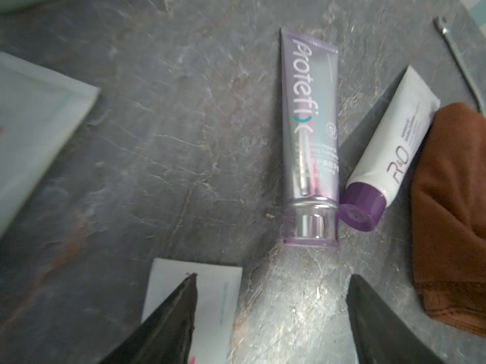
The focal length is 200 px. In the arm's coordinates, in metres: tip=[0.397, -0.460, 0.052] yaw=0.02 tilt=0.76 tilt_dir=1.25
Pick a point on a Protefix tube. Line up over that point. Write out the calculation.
Protefix tube: pixel (311, 126)
Spot straight below the gripper: (254, 278)
Offset right in the picture ≈ 0.031 m
Offset up in the picture ≈ 0.086 m
Picture right, in the arm's axes = (cos(yaw), sin(yaw)) = (cos(0.02), sin(0.02)) = (1.000, 0.020)
Picture up, in the arm's axes = (-sin(yaw), cos(yaw)) = (-0.020, 1.000)
Move = offset right × picture right + offset up × picture up = 0.031 × (1.000, 0.020) + 0.086 × (-0.020, 1.000) = (0.029, 0.087) m
Target = tip + move = (0.397, -0.460) + (0.029, 0.087) = (0.426, -0.373) m
Length of the move = √(0.029² + 0.087²) = 0.092 m
Lined up to begin with (within 0.02 m)? 0.092 ≥ 0.02, so no
